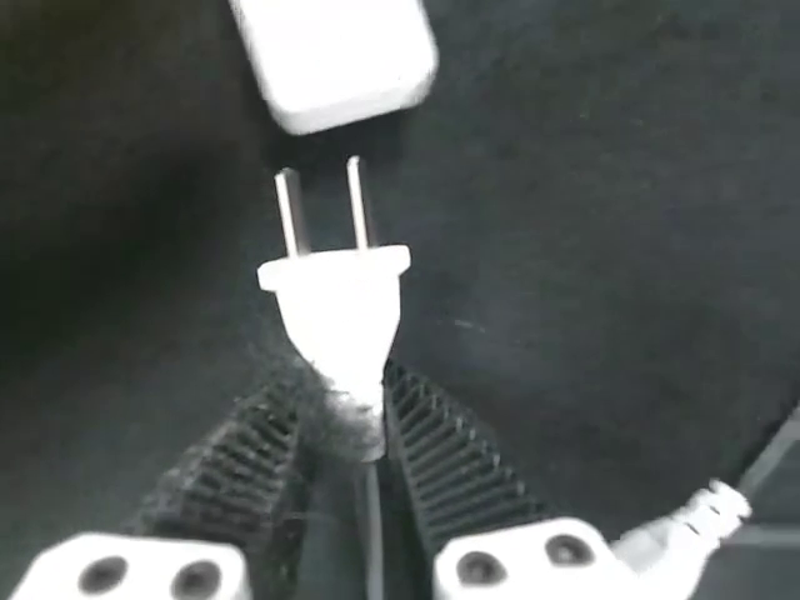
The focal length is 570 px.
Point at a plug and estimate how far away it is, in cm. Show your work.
Location: (338, 294)
Edges: (277, 297), (399, 314)
Size in pixels = √((399 - 277)² + (314 - 297)²) = 123 px
Real size ≈ 2.3 cm
Distance = focal length · real size / size in pixels = 570 · 2.3 / 123 = 10.7 cm
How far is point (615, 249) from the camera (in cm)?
13.6
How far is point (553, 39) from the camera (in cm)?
12.8
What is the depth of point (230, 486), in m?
0.09
